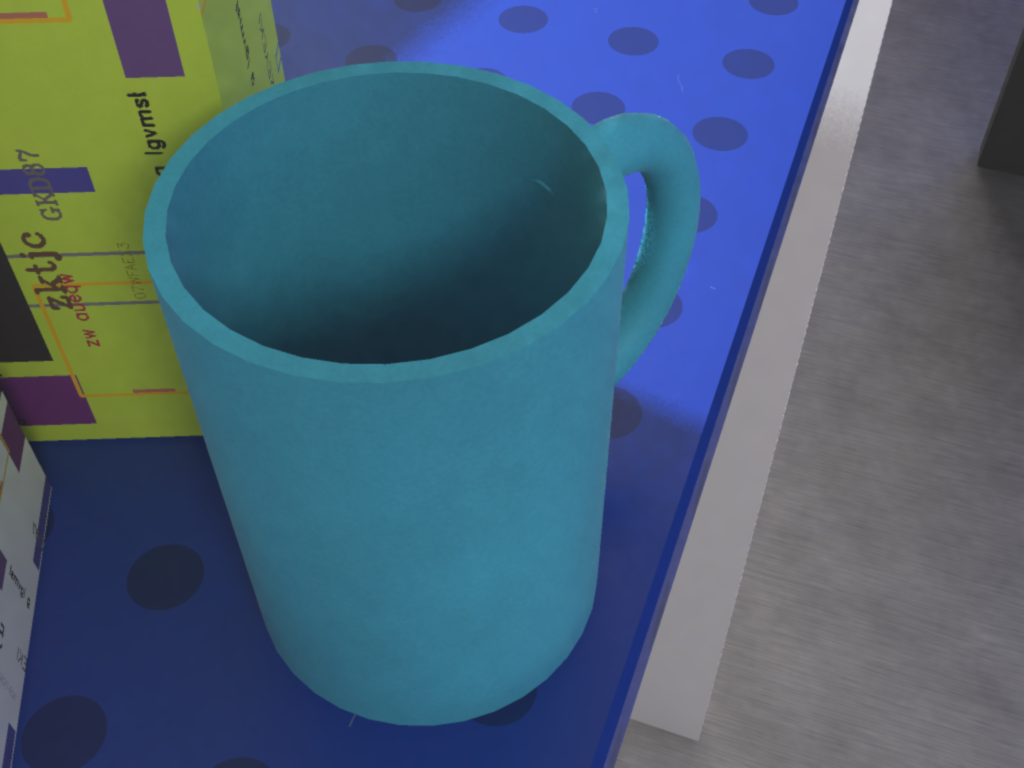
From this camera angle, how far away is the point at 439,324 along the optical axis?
22.6 centimetres

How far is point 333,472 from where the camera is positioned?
6.20 inches

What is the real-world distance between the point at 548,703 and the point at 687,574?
64.5cm

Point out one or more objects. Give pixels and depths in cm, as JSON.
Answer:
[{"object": "mug", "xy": [442, 465], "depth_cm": 15.6}]

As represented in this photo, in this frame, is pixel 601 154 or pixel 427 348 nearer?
pixel 601 154

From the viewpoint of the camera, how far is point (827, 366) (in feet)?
4.292

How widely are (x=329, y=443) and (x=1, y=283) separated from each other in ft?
0.335

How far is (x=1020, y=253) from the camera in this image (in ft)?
4.670

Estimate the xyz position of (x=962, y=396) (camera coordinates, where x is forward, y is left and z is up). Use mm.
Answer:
(1279, -484, -13)

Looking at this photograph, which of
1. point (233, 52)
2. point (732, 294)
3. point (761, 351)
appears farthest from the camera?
point (761, 351)

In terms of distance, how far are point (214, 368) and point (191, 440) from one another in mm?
111

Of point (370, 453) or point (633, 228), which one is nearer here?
point (370, 453)

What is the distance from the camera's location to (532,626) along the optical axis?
0.201 m

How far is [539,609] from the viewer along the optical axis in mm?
198

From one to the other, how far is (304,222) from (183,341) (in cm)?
5.0

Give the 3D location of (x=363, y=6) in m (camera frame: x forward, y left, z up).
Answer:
(0.368, 0.046, 0.117)

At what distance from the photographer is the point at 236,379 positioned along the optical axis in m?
0.150

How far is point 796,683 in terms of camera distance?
1.062 meters
